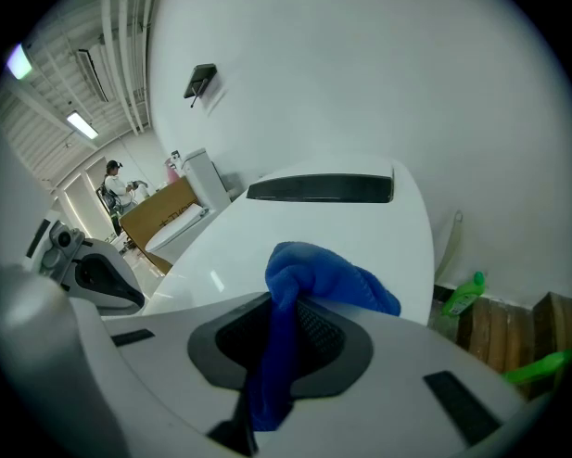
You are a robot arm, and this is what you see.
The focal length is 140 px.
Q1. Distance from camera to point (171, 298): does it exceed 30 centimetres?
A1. no

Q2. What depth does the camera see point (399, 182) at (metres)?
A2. 0.16 metres

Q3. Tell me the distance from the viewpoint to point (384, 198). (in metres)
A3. 0.15 metres

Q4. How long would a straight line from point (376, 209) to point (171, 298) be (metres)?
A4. 0.34 metres

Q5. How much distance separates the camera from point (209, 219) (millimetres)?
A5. 737 millimetres

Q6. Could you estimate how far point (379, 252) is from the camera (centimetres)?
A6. 12 centimetres

